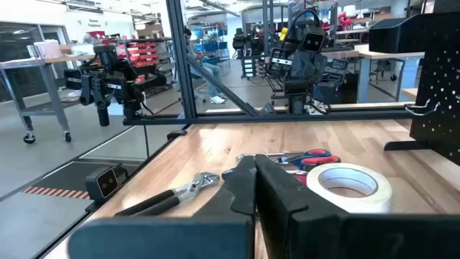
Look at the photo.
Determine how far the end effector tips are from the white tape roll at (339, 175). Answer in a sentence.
Right now, the white tape roll at (339, 175) is 0.318 m from the gripper tips.
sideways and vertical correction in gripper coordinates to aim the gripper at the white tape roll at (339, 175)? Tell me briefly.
You'd move 0.167 m right and 0.144 m down.
